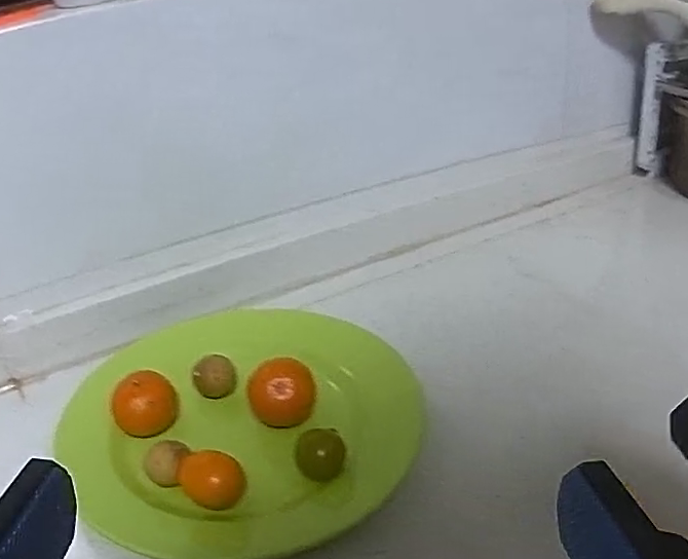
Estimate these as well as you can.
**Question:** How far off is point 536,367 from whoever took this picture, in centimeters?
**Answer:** 41.1 cm

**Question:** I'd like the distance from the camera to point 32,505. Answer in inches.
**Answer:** 3.5 in

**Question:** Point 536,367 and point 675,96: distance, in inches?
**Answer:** 16.8 in

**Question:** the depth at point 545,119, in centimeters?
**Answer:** 62.6 cm

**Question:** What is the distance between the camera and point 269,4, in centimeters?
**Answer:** 42.6 cm

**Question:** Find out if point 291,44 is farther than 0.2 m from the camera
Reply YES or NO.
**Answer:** YES

